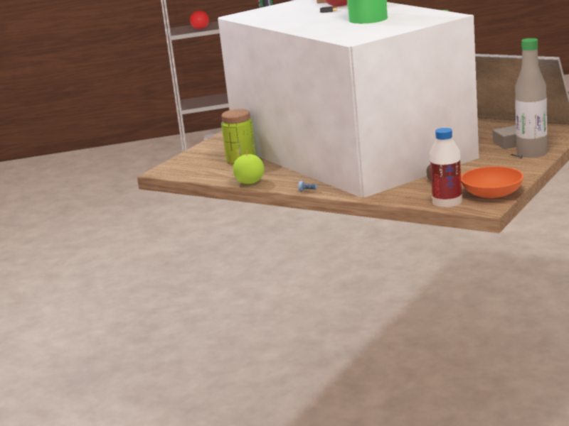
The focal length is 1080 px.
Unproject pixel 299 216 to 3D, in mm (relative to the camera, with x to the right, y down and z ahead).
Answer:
(50, 11, 3713)

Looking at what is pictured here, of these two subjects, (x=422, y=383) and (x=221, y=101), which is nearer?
(x=422, y=383)

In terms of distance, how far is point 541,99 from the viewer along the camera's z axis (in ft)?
6.901

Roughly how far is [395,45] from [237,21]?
0.413 meters

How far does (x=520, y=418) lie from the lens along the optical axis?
2428mm

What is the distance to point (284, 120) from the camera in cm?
218.9

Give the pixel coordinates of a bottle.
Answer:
(445,170)

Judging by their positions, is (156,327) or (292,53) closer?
(292,53)

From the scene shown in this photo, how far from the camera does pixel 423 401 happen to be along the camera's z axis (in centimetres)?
253.5

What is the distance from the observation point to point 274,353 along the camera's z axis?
2823mm

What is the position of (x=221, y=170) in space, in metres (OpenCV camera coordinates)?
(-0.132, -0.089, 2.265)

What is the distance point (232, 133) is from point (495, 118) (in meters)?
0.597

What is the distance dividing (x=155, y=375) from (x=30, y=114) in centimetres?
215.2

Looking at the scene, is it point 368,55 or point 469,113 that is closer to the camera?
point 368,55

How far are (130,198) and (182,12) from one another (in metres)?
0.972

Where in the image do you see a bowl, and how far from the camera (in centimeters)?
(492, 181), 202.0 centimeters

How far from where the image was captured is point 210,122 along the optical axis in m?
4.781

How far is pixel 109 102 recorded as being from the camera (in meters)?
4.664

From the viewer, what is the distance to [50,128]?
4.652 m
